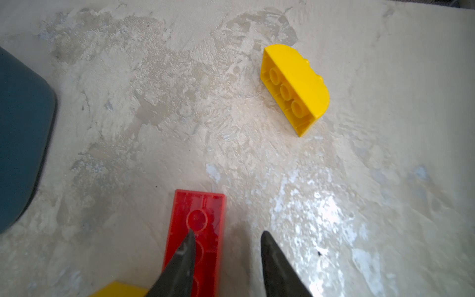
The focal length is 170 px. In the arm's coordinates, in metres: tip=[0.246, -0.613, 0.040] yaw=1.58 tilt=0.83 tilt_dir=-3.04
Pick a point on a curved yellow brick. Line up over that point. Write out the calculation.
Curved yellow brick: at (296, 89)
Going straight down, the gripper lands at: (230, 233)
Offset right in the image: about 0.048 m
Offset up in the image: about 0.085 m
Image right, in the arm's axes = (cos(yaw), sin(yaw)) = (cos(1.58), sin(1.58)) = (-0.009, 1.000)
Image up, in the arm's axes = (-sin(yaw), cos(yaw)) = (-1.000, -0.009)
Move = offset right * image right + offset up * image up = 0.048 * (-0.009, 1.000) + 0.085 * (-1.000, -0.009) = (-0.085, 0.047) m
Goal = tip + move = (0.246, -0.613) + (-0.085, 0.047) = (0.161, -0.566) m
Length of the move = sqrt((-0.085)^2 + 0.047^2) = 0.097 m
Already lined up (within 0.02 m)? 0.097 >= 0.02, so no
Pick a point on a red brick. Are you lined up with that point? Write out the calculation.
Red brick: at (201, 206)
Going straight down, the gripper lands at: (230, 233)
Offset right in the image: about -0.016 m
Offset up in the image: about 0.017 m
Image right, in the arm's axes = (cos(yaw), sin(yaw)) = (cos(1.58), sin(1.58)) = (-0.009, 1.000)
Image up, in the arm's axes = (-sin(yaw), cos(yaw)) = (-1.000, -0.009)
Move = offset right * image right + offset up * image up = -0.016 * (-0.009, 1.000) + 0.017 * (-1.000, -0.009) = (-0.017, -0.016) m
Goal = tip + move = (0.246, -0.613) + (-0.017, -0.016) = (0.229, -0.629) m
Length of the move = sqrt((-0.017)^2 + (-0.016)^2) = 0.023 m
Lined up (within 0.02 m)? 0.023 >= 0.02, so no
